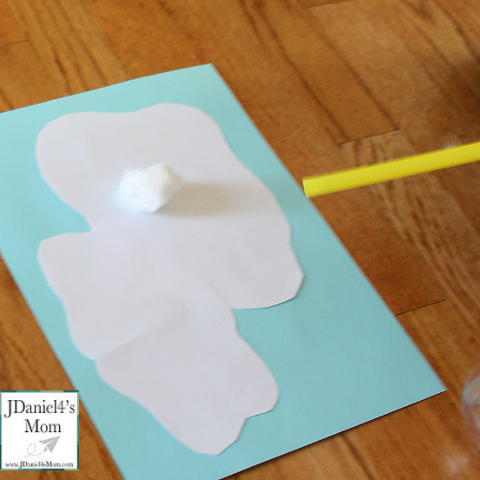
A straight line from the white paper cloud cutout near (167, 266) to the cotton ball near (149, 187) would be 0.05 m long.
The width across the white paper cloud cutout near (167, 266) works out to 0.13 m.
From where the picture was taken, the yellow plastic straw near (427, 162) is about 0.57 m away.
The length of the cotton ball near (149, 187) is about 0.04 m.
